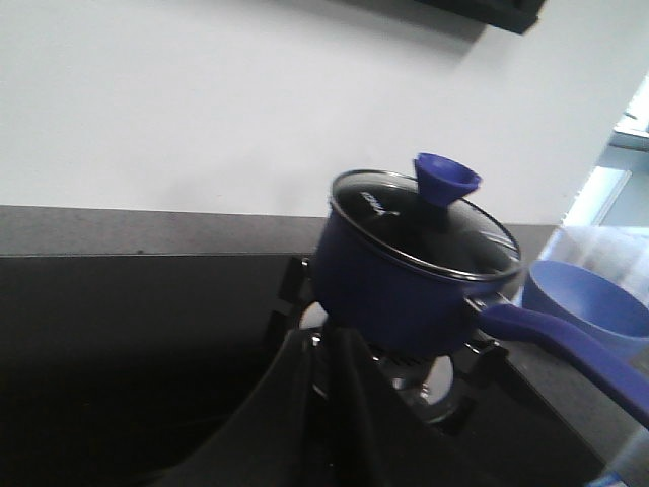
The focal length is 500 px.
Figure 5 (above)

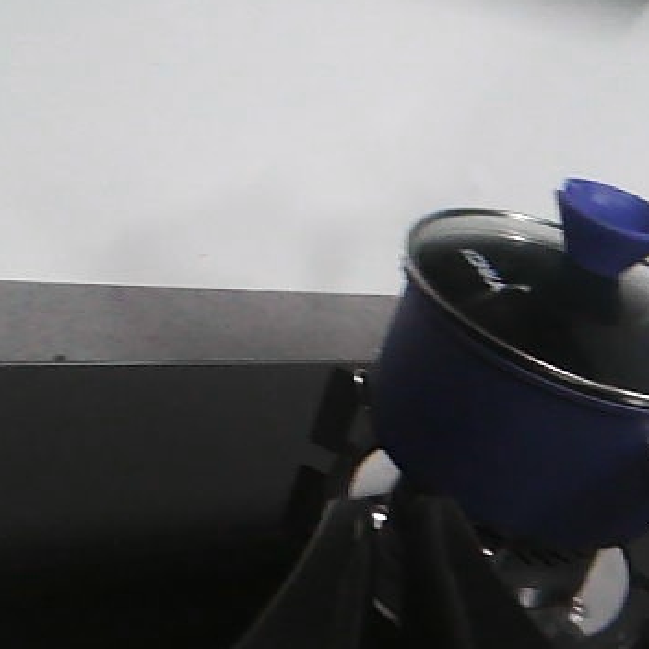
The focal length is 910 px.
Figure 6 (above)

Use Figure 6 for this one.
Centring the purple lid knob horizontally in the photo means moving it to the left.
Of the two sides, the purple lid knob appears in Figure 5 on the right.
